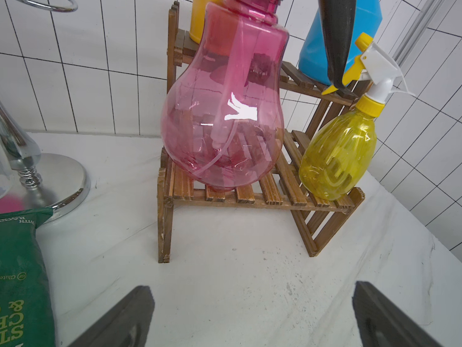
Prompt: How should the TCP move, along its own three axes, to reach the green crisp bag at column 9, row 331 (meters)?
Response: 0.236 left / 0.136 down / 0.057 forward

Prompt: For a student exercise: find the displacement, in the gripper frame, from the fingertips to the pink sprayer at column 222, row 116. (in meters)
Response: 0.020 left / 0.044 up / 0.144 forward

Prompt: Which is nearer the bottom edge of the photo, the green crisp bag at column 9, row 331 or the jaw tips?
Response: the green crisp bag at column 9, row 331

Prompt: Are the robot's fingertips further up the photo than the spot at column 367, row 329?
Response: yes

